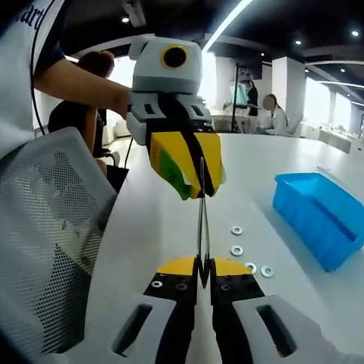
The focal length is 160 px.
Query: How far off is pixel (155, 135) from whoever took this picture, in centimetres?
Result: Roughly 10.4 centimetres.
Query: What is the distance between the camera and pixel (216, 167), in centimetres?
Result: Maybe 10.2 centimetres.
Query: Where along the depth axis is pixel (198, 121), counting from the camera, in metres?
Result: 0.129 metres, roughly.
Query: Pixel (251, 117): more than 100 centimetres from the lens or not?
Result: yep
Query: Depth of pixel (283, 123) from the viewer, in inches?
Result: Depth: 75.0 inches.
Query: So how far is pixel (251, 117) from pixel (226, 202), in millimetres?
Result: The distance is about 2333 millimetres.
